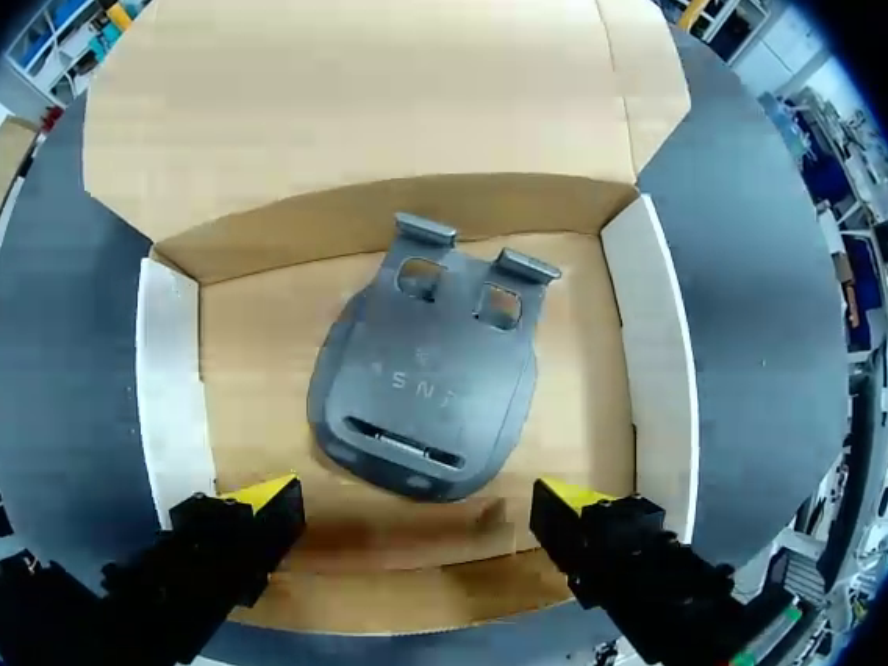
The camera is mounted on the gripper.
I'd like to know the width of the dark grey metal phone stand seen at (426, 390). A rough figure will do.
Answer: Roughly 0.08 m.
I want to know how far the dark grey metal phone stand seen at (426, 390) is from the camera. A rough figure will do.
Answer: About 0.10 m.
